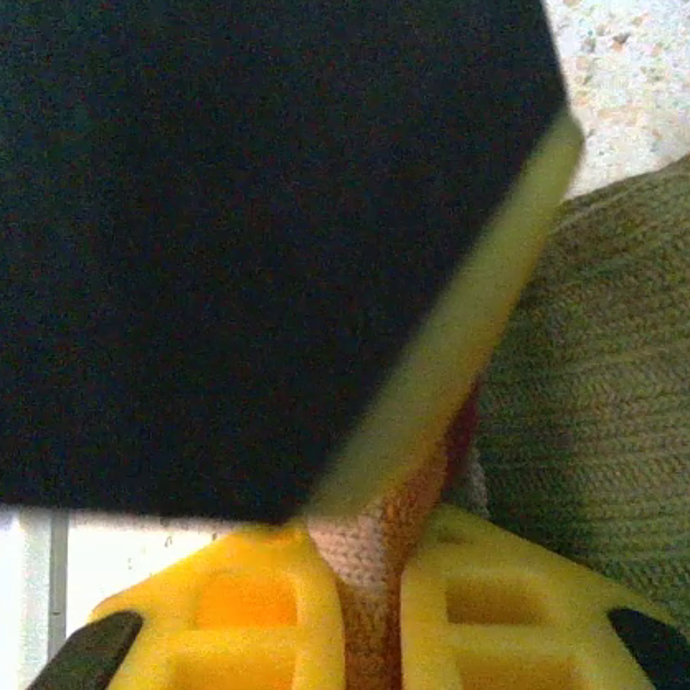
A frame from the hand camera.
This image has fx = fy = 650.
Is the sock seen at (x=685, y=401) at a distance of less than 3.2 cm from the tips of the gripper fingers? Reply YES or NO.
NO
